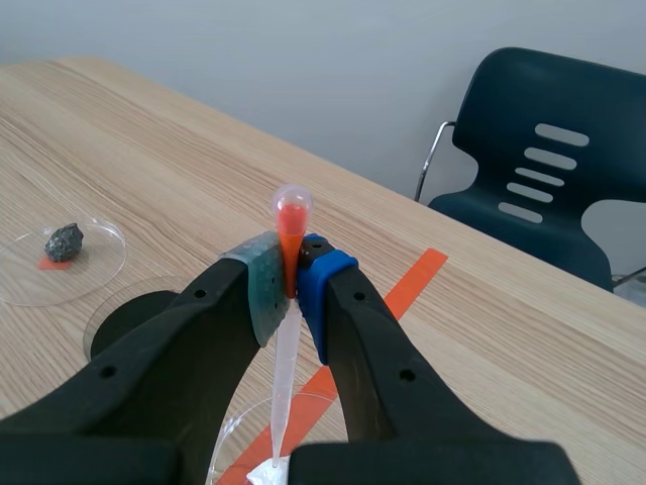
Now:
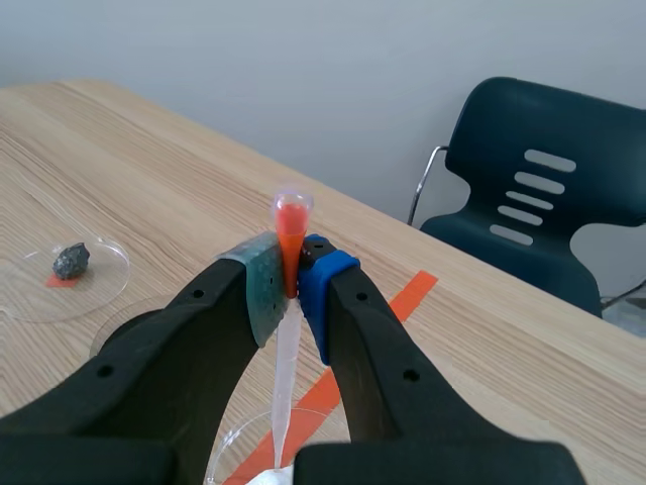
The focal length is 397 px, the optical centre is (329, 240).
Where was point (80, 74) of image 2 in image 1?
[75, 53]
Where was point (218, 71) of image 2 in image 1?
[217, 47]
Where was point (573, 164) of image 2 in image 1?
[586, 138]
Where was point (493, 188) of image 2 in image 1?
[501, 165]
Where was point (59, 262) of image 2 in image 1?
[51, 243]
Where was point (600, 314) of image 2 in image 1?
[613, 292]
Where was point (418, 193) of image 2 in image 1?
[425, 170]
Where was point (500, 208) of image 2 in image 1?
[509, 185]
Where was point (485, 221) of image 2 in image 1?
[493, 199]
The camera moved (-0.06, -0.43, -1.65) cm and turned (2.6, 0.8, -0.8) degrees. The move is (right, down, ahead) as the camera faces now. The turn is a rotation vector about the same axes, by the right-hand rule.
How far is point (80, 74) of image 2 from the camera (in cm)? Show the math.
Match in image 1: (75, 53)
Lens distortion: small
Without the rotation = (75, 53) rotated by (-2.6, -0.8, 0.8) degrees = (75, 70)
Parallax in x = 75 - 80 = -5 px, too small to triangulate
Depth ~ 94.5 cm
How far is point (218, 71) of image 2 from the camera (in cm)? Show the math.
Match in image 1: (217, 47)
Lens distortion: small
Without the rotation = (217, 47) rotated by (-2.6, -0.8, 0.8) degrees = (216, 67)
Parallax in y = 67 - 71 = -4 px, too small to triangulate
Depth ~ 94.0 cm
